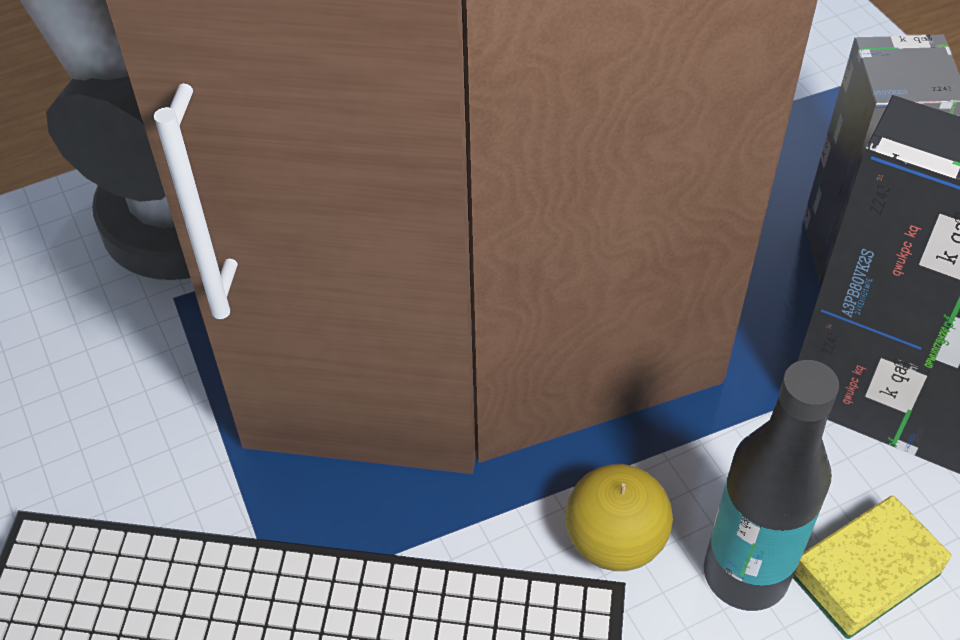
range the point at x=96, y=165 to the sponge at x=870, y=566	63.5cm.
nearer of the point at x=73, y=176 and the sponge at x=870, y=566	The sponge at x=870, y=566.
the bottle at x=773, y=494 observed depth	74.9cm.
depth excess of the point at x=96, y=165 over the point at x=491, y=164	27.4cm.
